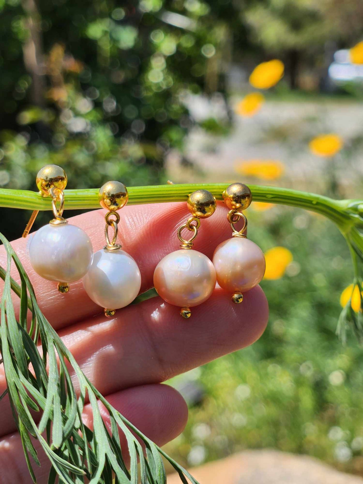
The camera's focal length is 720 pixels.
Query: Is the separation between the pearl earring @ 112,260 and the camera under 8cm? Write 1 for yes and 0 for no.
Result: 0
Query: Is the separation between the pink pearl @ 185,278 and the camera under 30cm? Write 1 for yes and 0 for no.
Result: 1
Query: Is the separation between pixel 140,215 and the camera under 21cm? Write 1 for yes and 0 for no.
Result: 1
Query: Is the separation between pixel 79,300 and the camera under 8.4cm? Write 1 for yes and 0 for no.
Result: 0
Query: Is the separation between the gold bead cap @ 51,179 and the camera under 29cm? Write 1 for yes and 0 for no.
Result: 1
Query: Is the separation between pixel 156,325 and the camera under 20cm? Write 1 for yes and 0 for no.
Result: 1
